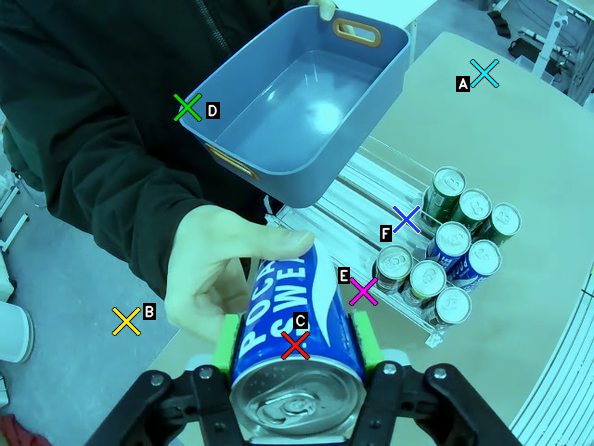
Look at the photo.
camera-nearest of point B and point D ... point D
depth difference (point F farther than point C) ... 49.7 centimeters
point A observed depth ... 70.7 centimeters
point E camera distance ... 56.9 centimeters
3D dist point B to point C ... 177.5 centimeters
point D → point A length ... 73.8 centimeters
